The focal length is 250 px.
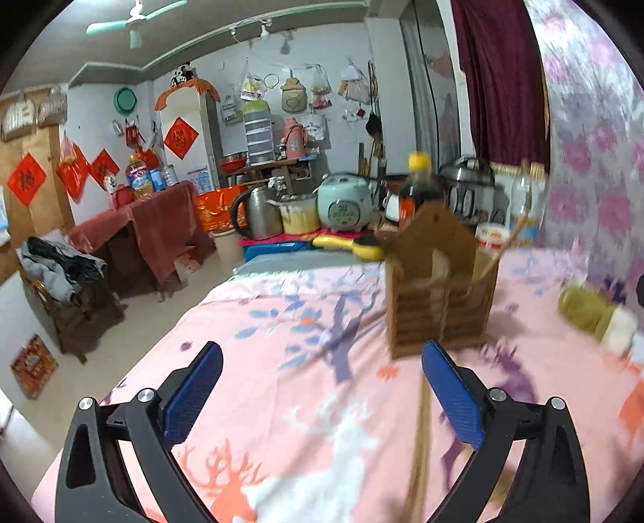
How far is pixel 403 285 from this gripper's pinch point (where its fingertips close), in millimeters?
175

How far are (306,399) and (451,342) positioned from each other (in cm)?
20.6

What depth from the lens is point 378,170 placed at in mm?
2119

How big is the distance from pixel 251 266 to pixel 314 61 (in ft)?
7.332

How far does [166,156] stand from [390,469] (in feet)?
9.223

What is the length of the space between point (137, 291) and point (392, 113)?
2.804m

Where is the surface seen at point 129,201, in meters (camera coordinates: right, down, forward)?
(-1.237, -0.464, 1.166)

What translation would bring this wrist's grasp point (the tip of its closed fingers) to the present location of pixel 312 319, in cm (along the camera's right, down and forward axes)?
(-1.9, 4.5, 29.7)

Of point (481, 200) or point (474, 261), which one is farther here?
point (481, 200)

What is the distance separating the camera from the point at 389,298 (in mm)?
304

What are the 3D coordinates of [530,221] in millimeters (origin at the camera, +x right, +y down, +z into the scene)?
(632, -162, 546)

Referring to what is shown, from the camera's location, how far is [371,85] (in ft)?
5.791

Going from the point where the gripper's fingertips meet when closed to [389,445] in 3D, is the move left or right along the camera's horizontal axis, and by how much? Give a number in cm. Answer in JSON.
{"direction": "right", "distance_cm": 6.6}

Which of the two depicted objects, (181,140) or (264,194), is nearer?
(264,194)

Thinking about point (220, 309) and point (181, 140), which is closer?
point (220, 309)

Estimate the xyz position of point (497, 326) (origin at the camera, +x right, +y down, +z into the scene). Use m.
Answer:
(0.286, 0.085, 0.328)

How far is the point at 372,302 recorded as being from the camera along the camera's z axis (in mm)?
455

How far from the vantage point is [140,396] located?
2.36 inches

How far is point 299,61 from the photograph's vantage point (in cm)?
172.5

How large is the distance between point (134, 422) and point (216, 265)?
2160 millimetres

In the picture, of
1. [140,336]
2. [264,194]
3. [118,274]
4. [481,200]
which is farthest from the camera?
[118,274]

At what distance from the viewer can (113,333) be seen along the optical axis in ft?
4.132

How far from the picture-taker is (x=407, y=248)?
12.49 inches

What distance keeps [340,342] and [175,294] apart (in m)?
1.754

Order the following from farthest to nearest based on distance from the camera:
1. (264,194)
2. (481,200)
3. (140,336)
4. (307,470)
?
(140,336) → (264,194) → (481,200) → (307,470)

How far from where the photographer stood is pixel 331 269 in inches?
23.62

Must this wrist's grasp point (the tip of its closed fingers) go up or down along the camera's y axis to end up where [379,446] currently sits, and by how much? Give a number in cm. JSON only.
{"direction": "down", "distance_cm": 13.6}
